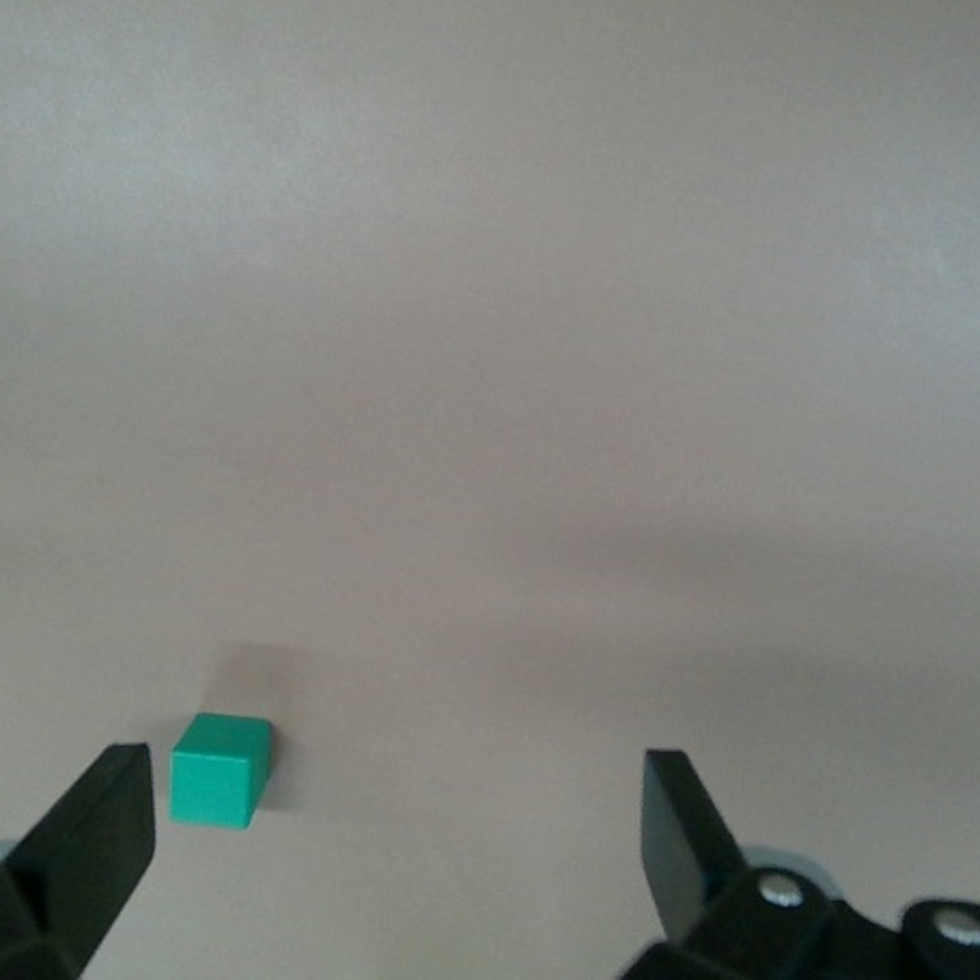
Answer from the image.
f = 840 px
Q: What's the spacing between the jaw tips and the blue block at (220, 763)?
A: 39.0 centimeters
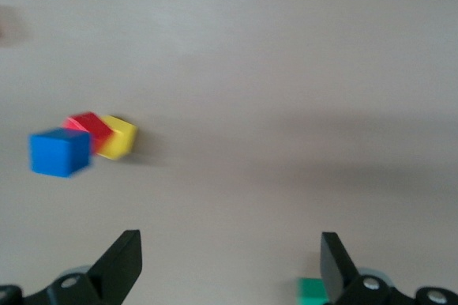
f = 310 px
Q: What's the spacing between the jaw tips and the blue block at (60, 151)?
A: 29.9 centimeters
